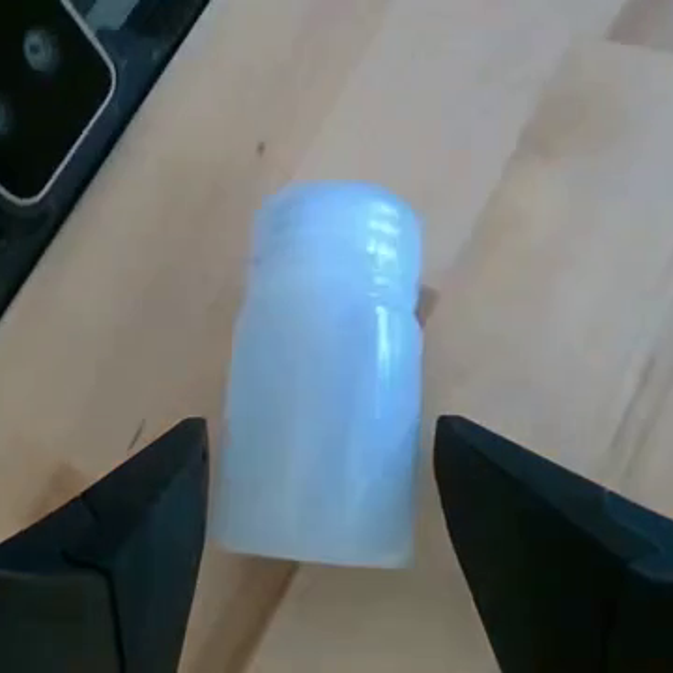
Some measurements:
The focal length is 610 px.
Estimate the white bottle's real width, not how big it looks in the image.
(a) 3.1cm
(b) 0.8cm
(c) 1.6cm
a
What is the longest dimension of the white bottle?
(a) 6.3cm
(b) 9.2cm
a
